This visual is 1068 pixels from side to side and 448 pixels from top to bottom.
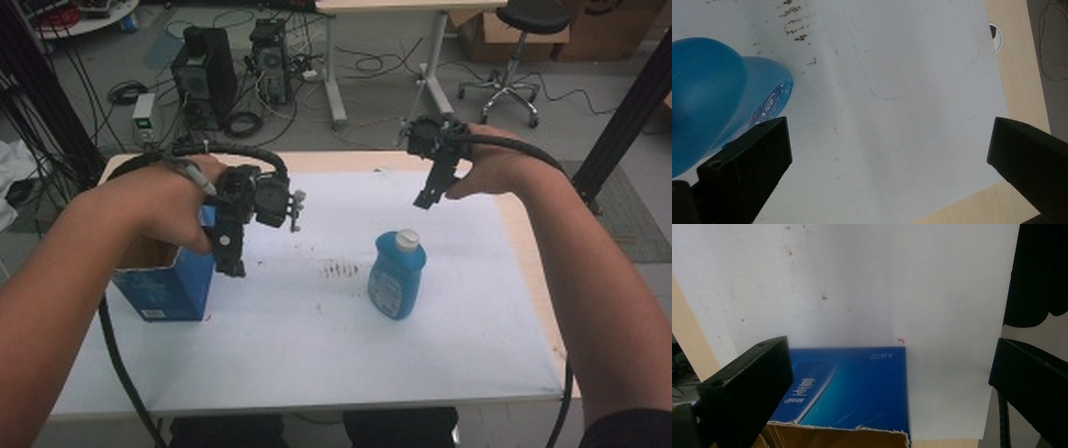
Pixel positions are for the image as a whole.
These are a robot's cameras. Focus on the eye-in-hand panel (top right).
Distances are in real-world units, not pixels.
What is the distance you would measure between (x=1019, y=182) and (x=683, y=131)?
0.155 meters

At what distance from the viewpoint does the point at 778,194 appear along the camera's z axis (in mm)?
278

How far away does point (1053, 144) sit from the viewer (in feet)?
0.224

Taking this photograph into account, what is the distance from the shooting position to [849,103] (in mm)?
279

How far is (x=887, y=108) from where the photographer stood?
0.946ft

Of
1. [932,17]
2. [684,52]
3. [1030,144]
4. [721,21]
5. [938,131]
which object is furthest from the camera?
[938,131]

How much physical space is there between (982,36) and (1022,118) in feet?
0.520

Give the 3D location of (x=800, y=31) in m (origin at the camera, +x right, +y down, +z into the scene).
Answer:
(-0.088, -0.101, 0.257)

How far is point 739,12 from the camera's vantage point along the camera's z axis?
24.3cm

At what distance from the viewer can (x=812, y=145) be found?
0.277m

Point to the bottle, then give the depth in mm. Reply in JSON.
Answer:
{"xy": [714, 93], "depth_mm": 109}

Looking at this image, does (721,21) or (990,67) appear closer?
(721,21)

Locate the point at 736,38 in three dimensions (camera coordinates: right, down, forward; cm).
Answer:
(-16.2, -8.9, 24.6)

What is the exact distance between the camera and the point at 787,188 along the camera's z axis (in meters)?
0.279

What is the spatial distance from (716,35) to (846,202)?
10.83 inches

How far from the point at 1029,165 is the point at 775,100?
0.667 feet

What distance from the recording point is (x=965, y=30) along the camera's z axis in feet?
0.965

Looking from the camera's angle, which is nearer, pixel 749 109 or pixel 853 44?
pixel 749 109
